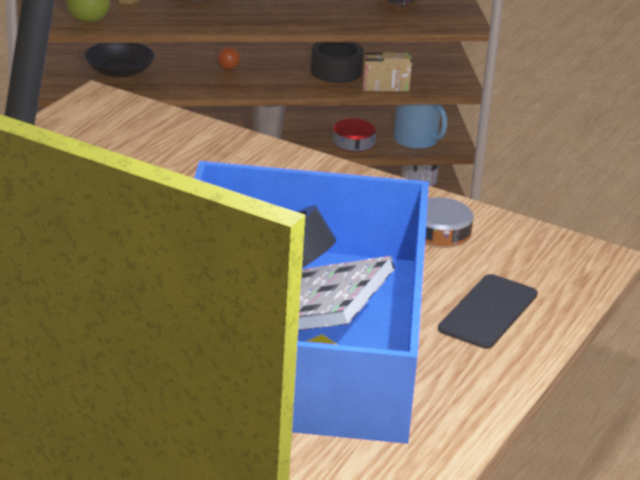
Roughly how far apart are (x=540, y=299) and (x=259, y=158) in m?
0.510

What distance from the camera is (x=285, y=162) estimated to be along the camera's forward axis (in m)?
2.471

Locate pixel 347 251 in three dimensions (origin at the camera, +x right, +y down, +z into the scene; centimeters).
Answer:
(3.7, 1.5, 225.2)

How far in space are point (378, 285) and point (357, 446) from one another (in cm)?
19.4

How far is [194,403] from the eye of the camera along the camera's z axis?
1341 millimetres

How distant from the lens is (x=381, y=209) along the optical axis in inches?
87.18

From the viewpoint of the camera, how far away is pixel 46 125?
2529 mm

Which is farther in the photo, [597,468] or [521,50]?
[521,50]

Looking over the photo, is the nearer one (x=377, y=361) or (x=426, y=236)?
(x=377, y=361)

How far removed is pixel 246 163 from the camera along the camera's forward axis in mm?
2462

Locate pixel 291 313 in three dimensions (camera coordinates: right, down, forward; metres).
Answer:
(-0.021, 0.055, 1.260)

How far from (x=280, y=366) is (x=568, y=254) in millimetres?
1081

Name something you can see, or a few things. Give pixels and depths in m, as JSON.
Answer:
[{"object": "phone", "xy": [487, 311], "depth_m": 2.146}]

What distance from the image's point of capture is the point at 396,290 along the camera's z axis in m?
2.186

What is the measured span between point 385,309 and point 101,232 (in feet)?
2.881

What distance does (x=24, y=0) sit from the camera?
2.151 meters

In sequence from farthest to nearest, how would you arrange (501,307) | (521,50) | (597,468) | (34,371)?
(521,50) → (597,468) → (501,307) → (34,371)

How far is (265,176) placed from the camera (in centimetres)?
220.4
